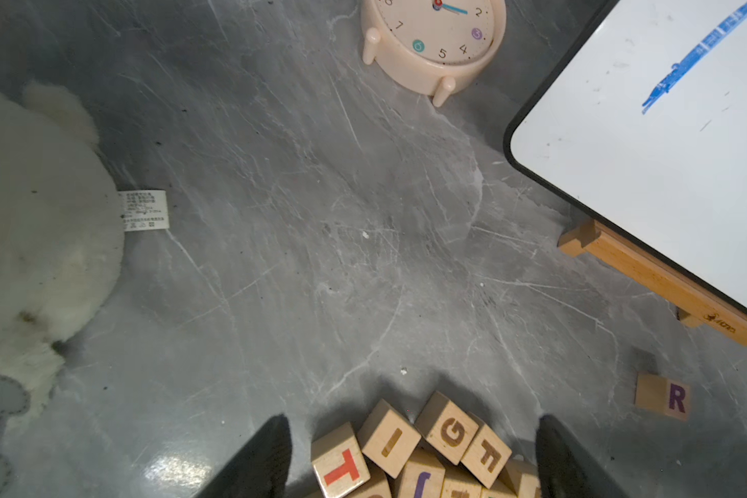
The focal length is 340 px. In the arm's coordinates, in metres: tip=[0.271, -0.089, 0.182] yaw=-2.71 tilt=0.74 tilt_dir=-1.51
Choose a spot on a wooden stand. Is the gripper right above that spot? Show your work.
Wooden stand: pixel (702, 307)
Where the gripper would land: (347, 360)
Gap right in the picture ~ 0.289 m
Gap up in the picture ~ 0.035 m
Picture right, in the arm's axes = (cos(yaw), sin(yaw)) = (cos(-2.71), sin(-2.71)) = (-0.908, -0.418)
Picture up, in the arm's axes = (-sin(yaw), cos(yaw)) = (0.418, -0.908)
Move = gap right * picture right + gap up * picture up = 0.289 * (-0.908, -0.418) + 0.035 * (0.418, -0.908) = (-0.248, -0.153) m
Target = tip + move = (0.271, -0.089) + (-0.248, -0.153) = (0.023, -0.242) m
Length of the move = sqrt((-0.248)**2 + (-0.153)**2) = 0.291 m
Lined up (within 0.02 m)? 0.291 >= 0.02, so no
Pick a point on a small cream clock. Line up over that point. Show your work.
Small cream clock: pixel (433, 14)
Where the gripper would land: (347, 360)
Gap right in the picture ~ 0.055 m
Gap up in the picture ~ 0.260 m
Picture right, in the arm's axes = (cos(yaw), sin(yaw)) = (cos(-2.71), sin(-2.71)) = (-0.908, -0.418)
Picture up, in the arm's axes = (-sin(yaw), cos(yaw)) = (0.418, -0.908)
Move = gap right * picture right + gap up * picture up = 0.055 * (-0.908, -0.418) + 0.260 * (0.418, -0.908) = (0.059, -0.259) m
Target = tip + move = (0.271, -0.089) + (0.059, -0.259) = (0.330, -0.348) m
Length of the move = sqrt(0.059**2 + (-0.259)**2) = 0.266 m
Already lined up (within 0.02 m)? 0.266 >= 0.02, so no
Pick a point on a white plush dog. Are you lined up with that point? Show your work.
White plush dog: pixel (31, 199)
Where the gripper would land: (347, 360)
Gap right in the picture ~ -0.149 m
Gap up in the picture ~ 0.076 m
Picture right, in the arm's axes = (cos(yaw), sin(yaw)) = (cos(-2.71), sin(-2.71)) = (-0.908, -0.418)
Picture up, in the arm's axes = (-sin(yaw), cos(yaw)) = (0.418, -0.908)
Move = gap right * picture right + gap up * picture up = -0.149 * (-0.908, -0.418) + 0.076 * (0.418, -0.908) = (0.167, -0.007) m
Target = tip + move = (0.271, -0.089) + (0.167, -0.007) = (0.438, -0.096) m
Length of the move = sqrt(0.167**2 + (-0.007)**2) = 0.167 m
Lined up (within 0.02 m)? 0.167 >= 0.02, so no
